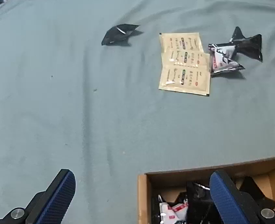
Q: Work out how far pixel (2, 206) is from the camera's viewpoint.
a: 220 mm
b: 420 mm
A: a: 220 mm
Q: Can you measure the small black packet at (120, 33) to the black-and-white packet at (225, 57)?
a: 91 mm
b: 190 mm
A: b: 190 mm
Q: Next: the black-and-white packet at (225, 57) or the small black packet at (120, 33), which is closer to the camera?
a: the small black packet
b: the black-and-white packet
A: b: the black-and-white packet
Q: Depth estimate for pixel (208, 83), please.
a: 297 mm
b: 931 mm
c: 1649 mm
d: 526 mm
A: a: 297 mm
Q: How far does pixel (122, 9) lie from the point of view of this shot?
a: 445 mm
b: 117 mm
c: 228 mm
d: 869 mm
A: a: 445 mm
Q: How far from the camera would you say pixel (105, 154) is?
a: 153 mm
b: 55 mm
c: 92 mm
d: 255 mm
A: d: 255 mm
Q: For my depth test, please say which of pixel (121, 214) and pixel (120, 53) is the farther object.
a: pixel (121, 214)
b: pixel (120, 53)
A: b: pixel (120, 53)
